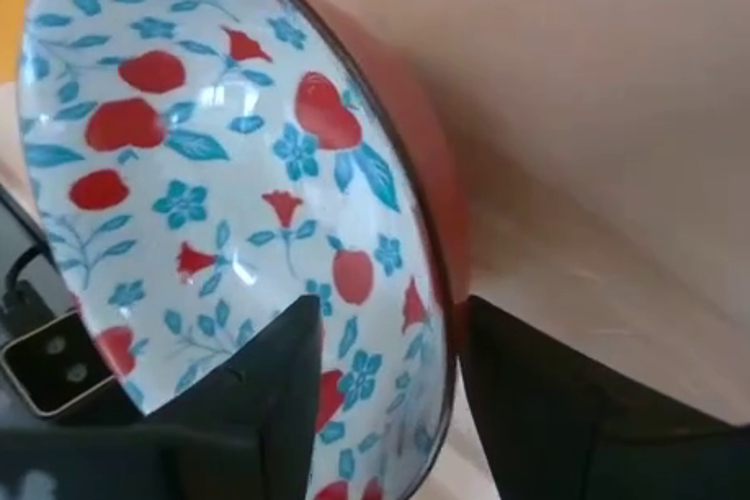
The gripper's remaining advance to be level with the floral mini bowl at 244,188 is 4.7 cm.
The lateral shift required before the jaws line up with the floral mini bowl at 244,188 is 3.7 cm to the left.
In the gripper's frame, the floral mini bowl at 244,188 sits relative to its pointing line, up or down, at 1.2 cm up.
